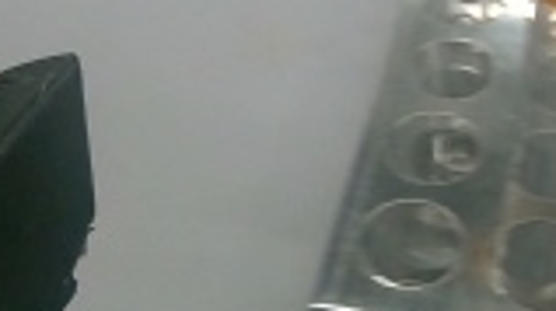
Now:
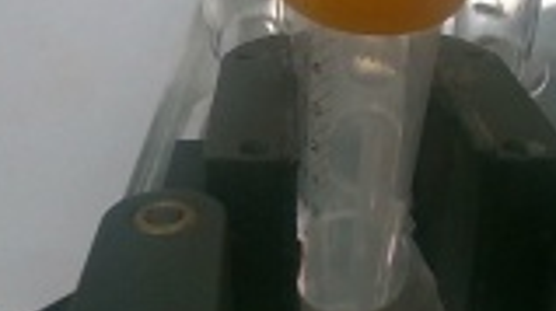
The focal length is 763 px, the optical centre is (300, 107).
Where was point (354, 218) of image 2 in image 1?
out of view
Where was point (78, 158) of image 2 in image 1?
[281, 113]
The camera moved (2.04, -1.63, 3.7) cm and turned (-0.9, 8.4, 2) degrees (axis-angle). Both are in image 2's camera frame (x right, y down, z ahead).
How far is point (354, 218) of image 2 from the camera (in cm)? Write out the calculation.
Match in image 1: out of view, so can't triangulate
Estimated depth ≈ 9.2 cm
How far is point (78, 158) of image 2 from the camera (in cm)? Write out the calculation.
Match in image 1: (281, 113)
Lens distortion: small
Corrected for the turn = (281, 113) rotated by (0.9, -8.4, -2) degrees = (168, 104)
Parallax in x = 168 − 78 = 90 px
Pixels from centre = 168 − 300 = -132 px
Depth = (focal length × move right − pixels from centre × move ahead) ÷ parallax = (763 × 2.04 − (-132) × 3.7) ÷ 90 = (1556.52 − (-488.4)) ÷ 90 = 2044.92 ÷ 90 = 22.7 cm
